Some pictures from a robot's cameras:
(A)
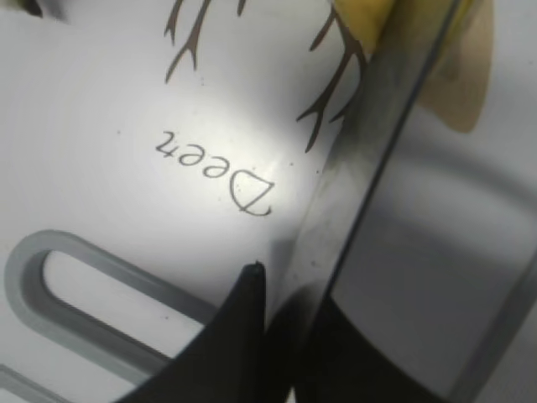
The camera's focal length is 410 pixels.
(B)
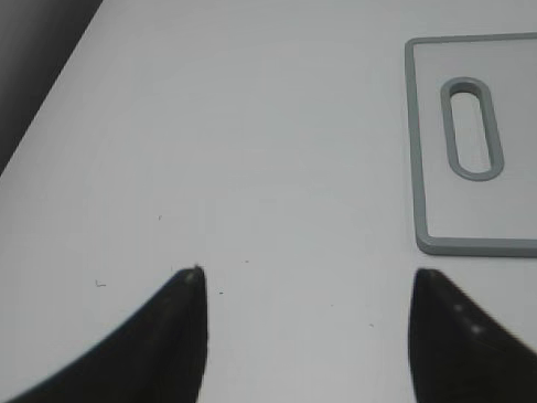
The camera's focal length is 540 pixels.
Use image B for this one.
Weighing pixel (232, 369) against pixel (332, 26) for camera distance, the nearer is pixel (232, 369).
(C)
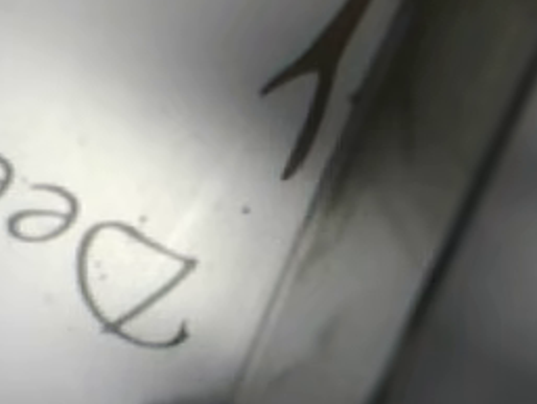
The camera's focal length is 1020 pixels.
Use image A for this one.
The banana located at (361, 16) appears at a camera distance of 12.9 centimetres.
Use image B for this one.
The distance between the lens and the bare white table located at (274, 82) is 51.4 centimetres.
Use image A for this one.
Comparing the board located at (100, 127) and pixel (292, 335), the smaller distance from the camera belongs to pixel (292, 335).
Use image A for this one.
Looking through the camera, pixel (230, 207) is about 14.5 centimetres away.
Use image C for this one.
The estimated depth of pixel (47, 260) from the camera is 13.1 centimetres.
